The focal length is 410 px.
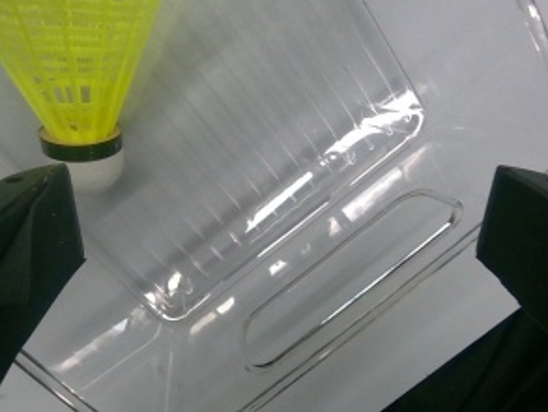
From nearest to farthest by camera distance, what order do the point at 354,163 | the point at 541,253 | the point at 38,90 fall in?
1. the point at 541,253
2. the point at 38,90
3. the point at 354,163

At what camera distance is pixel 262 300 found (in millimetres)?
173

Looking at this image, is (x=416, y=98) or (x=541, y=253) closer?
(x=541, y=253)

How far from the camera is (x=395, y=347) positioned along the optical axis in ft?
0.632

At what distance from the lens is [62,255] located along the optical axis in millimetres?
90

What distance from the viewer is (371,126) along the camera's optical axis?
188 millimetres

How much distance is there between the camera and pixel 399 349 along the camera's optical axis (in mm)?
193

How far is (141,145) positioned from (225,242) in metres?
0.051

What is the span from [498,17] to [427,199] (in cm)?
10.3

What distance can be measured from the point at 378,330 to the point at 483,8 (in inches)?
6.64

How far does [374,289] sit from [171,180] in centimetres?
10.4

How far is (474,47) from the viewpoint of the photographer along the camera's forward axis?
0.672 ft

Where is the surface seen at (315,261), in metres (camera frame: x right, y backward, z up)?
(0.018, -0.180, -0.024)

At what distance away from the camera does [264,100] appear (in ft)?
0.565

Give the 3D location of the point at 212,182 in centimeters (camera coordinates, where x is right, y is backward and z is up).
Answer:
(-2.5, -16.6, 1.0)

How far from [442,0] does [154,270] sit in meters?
0.186

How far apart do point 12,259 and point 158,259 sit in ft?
0.294

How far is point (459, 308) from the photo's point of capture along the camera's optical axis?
0.203 meters

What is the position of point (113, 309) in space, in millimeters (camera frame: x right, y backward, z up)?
(-70, -173, -45)

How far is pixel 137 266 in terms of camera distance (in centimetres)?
16.5

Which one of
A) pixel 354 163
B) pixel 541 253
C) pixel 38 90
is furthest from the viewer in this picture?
pixel 354 163

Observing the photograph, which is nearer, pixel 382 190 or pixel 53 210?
pixel 53 210

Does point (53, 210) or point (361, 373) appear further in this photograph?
point (361, 373)
